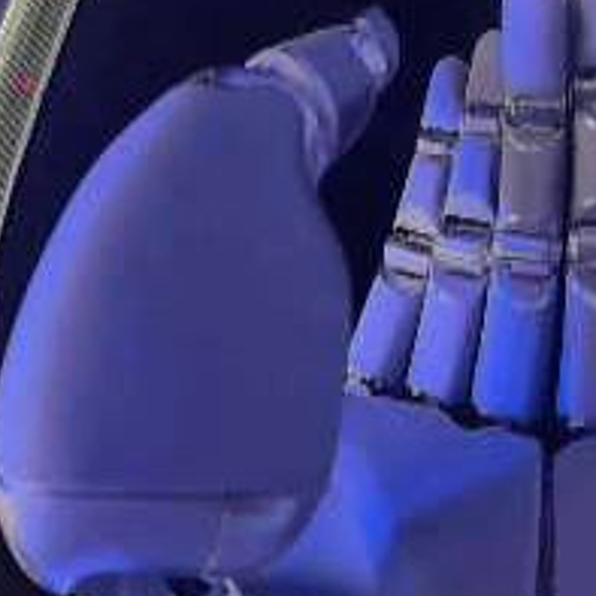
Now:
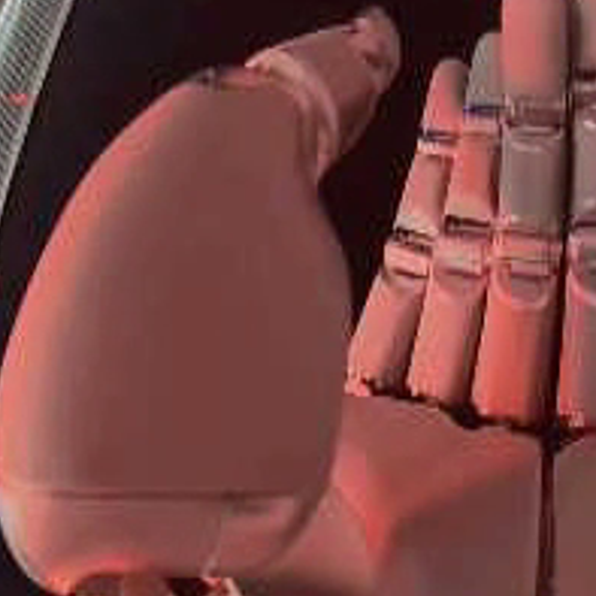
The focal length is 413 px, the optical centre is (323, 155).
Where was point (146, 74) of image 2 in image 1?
[155, 68]
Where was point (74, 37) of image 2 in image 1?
[82, 29]
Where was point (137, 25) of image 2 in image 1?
[146, 20]
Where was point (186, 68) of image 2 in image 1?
[187, 66]
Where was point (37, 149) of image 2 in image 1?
[44, 140]
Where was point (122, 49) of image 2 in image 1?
[130, 43]
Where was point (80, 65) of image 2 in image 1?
[88, 57]
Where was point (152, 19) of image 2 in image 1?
[161, 14]
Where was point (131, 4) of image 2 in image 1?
out of view
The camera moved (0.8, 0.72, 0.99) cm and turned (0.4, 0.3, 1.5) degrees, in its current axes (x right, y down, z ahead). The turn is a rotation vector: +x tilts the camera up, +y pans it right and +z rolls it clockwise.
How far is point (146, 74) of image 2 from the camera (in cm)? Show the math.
In image 1: (155, 68)
Lens distortion: too large to triangulate
Estimated depth ≈ 99.8 cm
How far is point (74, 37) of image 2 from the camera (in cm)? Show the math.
In image 1: (82, 29)
Lens distortion: too large to triangulate
Estimated depth ≈ 119.8 cm
